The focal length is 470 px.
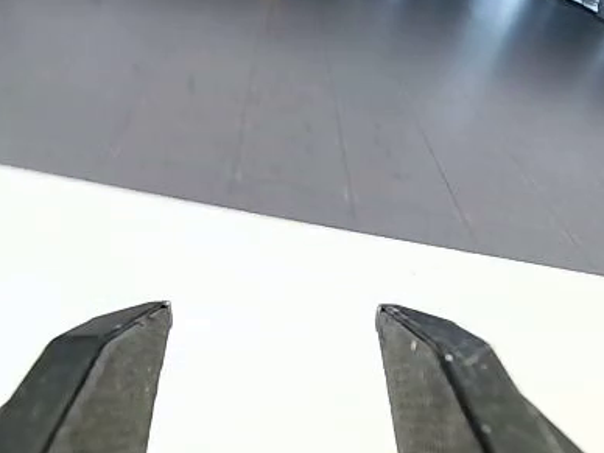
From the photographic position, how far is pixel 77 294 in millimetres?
276

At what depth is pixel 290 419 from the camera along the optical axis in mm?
236

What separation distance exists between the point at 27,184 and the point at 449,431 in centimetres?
37.3

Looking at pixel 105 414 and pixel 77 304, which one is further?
pixel 77 304

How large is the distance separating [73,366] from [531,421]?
6.2 centimetres

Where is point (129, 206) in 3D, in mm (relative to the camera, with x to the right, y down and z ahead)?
(-130, -15, 357)

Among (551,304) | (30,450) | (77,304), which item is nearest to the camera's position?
(30,450)

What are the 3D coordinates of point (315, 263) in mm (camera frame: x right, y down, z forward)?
(10, 28, 346)

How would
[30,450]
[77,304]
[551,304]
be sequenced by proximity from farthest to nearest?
1. [551,304]
2. [77,304]
3. [30,450]

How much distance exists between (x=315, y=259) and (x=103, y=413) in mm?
290

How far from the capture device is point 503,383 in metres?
0.06

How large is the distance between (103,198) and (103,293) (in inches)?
4.04

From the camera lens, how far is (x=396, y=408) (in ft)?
0.28

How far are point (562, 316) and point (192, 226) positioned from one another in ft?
0.95

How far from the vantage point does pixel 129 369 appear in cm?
7.5

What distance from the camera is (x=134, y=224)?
0.34 meters

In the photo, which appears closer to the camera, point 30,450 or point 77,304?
point 30,450

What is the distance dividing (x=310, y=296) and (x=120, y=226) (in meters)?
0.14

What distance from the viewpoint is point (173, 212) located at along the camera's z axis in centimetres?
36.3

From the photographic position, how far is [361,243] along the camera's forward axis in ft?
1.25

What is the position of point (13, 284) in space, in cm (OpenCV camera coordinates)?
(-17.1, 3.4, 27.2)

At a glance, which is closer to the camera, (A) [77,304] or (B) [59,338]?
(B) [59,338]

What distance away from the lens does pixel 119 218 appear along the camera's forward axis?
0.34 metres
